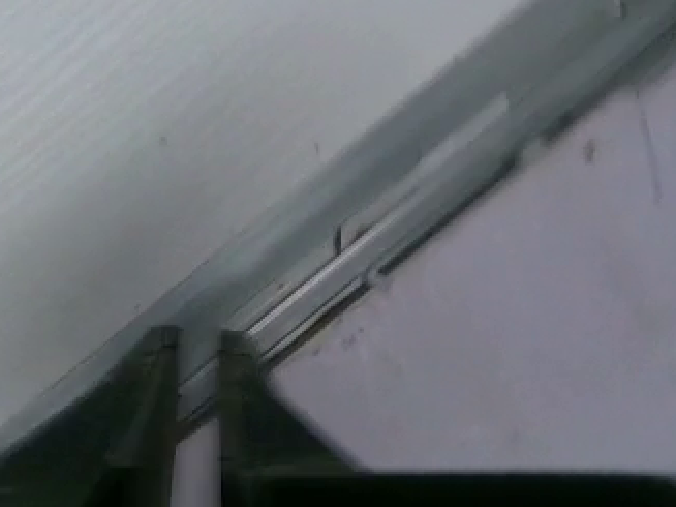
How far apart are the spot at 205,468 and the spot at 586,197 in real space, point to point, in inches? 6.0
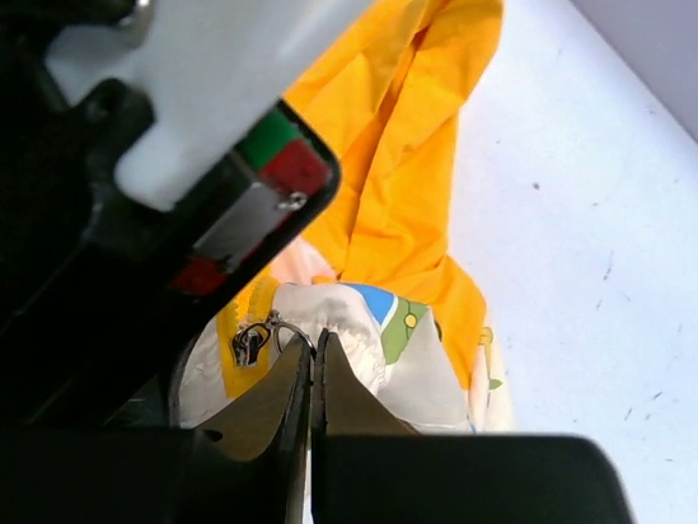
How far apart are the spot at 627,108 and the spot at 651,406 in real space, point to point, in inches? 12.3
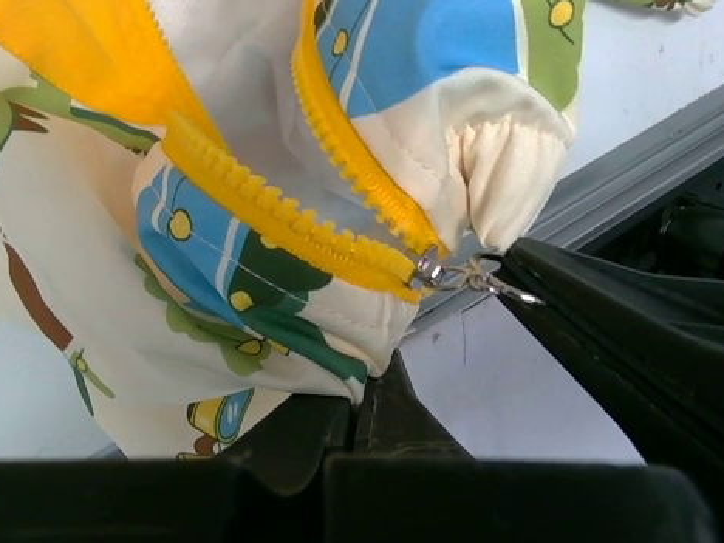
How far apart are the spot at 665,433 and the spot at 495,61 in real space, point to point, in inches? 2.8
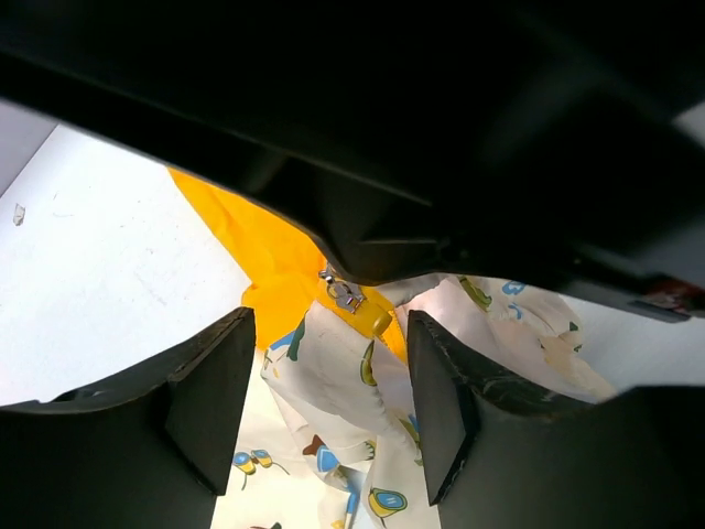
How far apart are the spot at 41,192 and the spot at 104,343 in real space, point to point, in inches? 9.4
